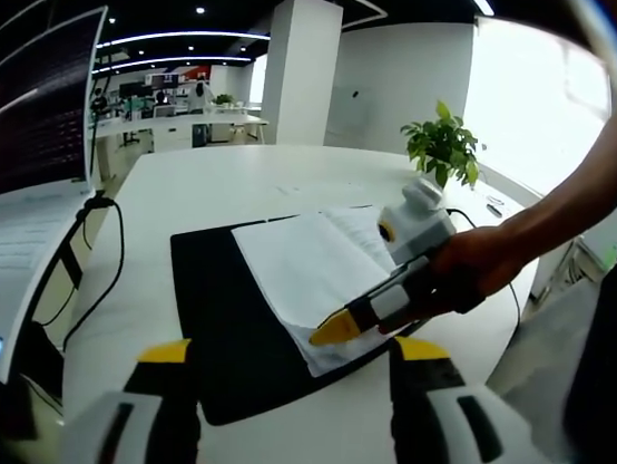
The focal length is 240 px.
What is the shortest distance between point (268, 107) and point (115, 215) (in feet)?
9.43

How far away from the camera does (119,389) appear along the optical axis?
0.13m

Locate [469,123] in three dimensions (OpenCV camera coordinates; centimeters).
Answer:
(178.8, -118.8, 192.9)

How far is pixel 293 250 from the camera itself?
38.0cm

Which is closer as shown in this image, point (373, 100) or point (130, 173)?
point (130, 173)

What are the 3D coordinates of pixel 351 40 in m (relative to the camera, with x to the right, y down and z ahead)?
(0.751, -3.081, 2.819)

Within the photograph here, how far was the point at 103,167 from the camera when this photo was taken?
2043 mm

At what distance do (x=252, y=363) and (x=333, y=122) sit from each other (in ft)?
12.75

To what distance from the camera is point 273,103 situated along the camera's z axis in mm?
2658

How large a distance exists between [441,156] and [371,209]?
0.54 m

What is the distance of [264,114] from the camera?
9.510 feet

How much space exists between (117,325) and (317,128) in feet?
10.52

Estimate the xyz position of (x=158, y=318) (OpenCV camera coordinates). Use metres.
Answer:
(-0.176, 0.103, 0.224)

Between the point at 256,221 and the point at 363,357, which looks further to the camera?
the point at 256,221

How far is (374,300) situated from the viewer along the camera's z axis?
19.9 centimetres

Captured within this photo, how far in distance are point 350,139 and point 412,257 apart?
349.4cm

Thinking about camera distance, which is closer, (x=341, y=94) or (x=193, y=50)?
(x=341, y=94)

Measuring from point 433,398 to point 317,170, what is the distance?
0.81 metres

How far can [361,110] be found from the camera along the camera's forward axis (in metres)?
3.04

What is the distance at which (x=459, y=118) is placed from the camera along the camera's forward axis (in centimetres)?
82.0

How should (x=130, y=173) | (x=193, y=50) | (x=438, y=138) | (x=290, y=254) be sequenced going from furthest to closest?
1. (x=193, y=50)
2. (x=438, y=138)
3. (x=130, y=173)
4. (x=290, y=254)

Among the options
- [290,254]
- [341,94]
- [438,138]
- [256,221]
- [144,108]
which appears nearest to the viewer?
[290,254]

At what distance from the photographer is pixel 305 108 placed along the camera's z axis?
273.7 centimetres
